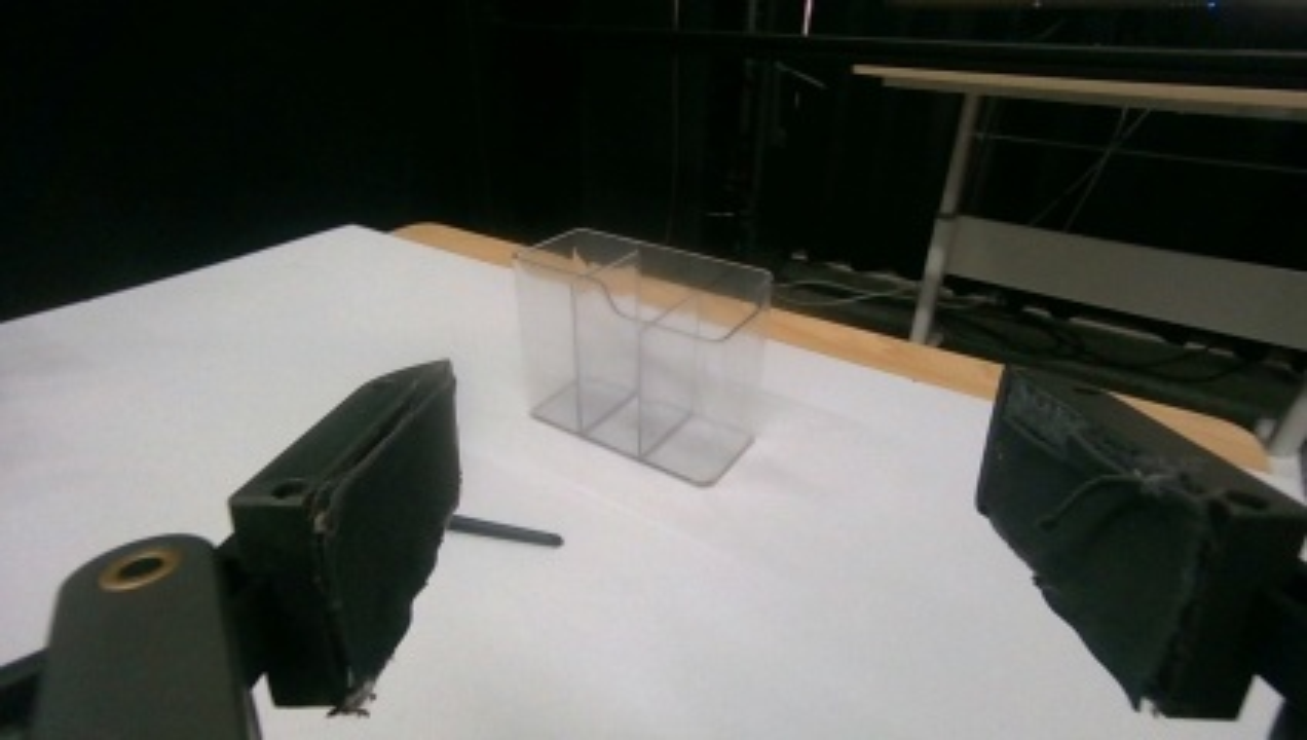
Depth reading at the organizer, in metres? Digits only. 0.344
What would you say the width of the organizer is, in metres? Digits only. 0.132
